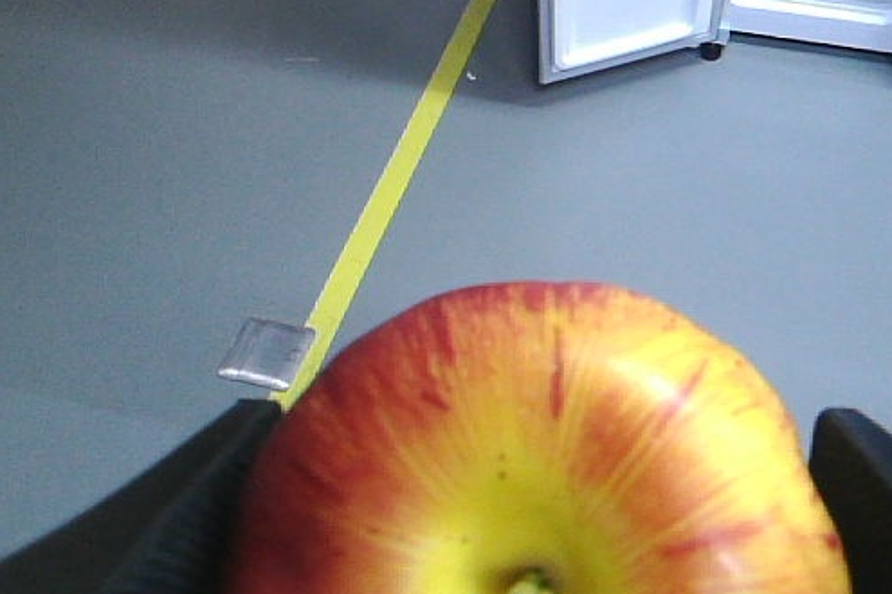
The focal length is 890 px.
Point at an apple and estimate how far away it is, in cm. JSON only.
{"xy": [537, 499], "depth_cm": 9.6}
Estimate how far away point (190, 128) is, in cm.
174.2
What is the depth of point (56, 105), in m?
1.795
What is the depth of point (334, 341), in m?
1.429
